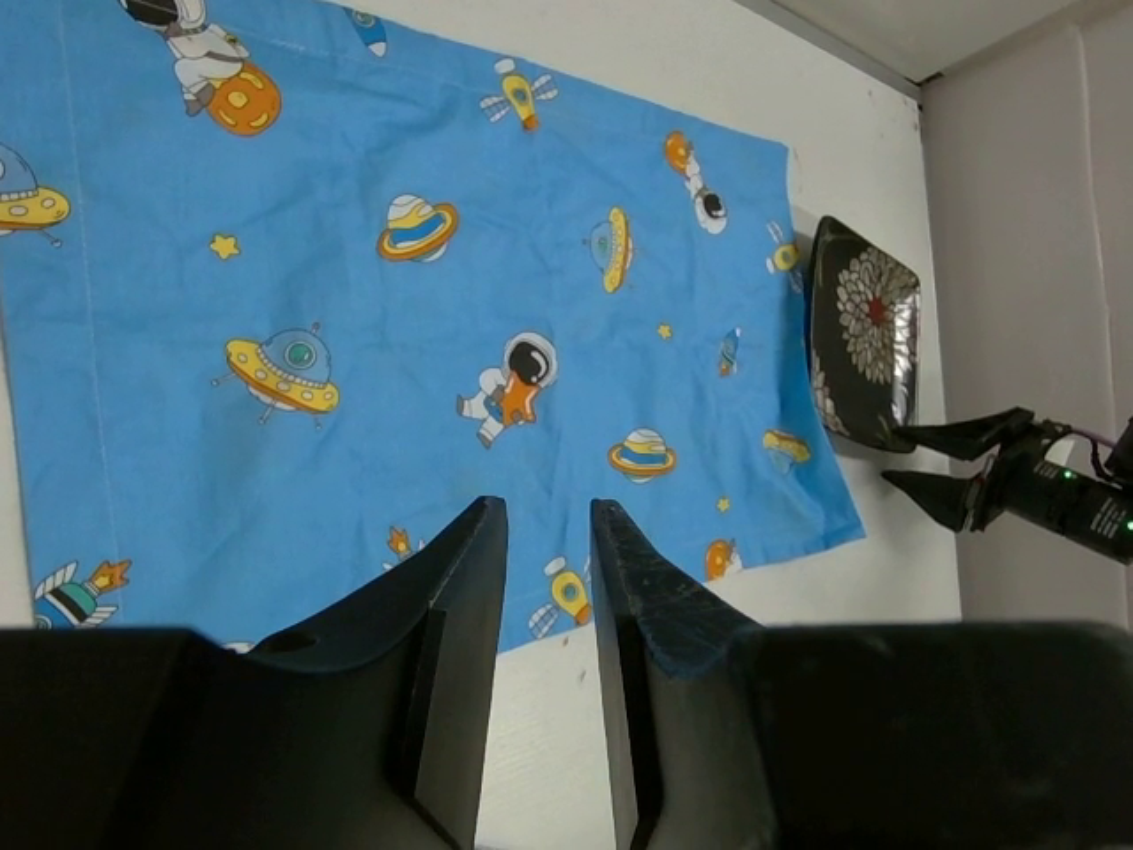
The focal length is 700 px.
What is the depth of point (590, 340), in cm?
45.7
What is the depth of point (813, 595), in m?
0.605
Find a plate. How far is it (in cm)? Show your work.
Pixel: (864, 337)
Edge pixels: (858, 444), (864, 240)
Apparent span = √((864 − 858)² + (444 − 240)²) = 204 px
Physical span ≈ 19.3 cm
Depth = focal length × physical span ÷ apparent span = 700 × 19.3 ÷ 204 = 66.2 cm
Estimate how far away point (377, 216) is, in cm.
36.6
